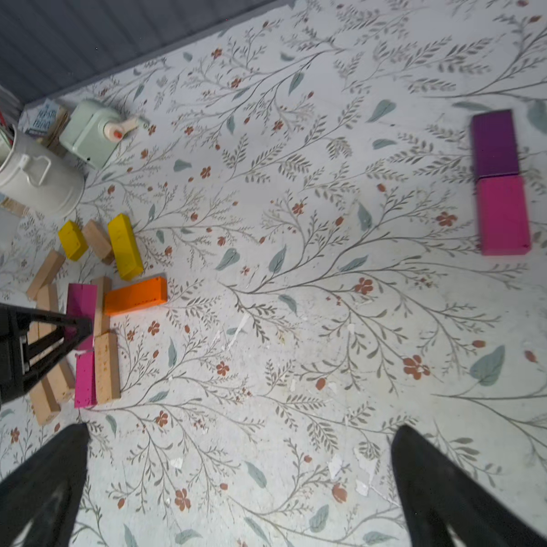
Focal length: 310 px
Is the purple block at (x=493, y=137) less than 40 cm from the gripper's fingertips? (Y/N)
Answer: Y
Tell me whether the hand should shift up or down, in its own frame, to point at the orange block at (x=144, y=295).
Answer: down
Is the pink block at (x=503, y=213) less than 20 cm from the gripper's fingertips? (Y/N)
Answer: N
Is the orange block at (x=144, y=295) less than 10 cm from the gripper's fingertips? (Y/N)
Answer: N
